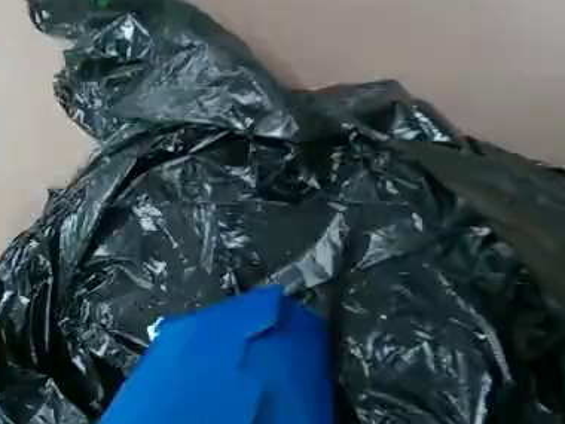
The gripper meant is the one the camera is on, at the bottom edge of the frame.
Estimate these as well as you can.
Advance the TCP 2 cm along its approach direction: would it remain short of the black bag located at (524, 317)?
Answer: yes
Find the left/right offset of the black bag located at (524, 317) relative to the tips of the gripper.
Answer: right by 10 cm
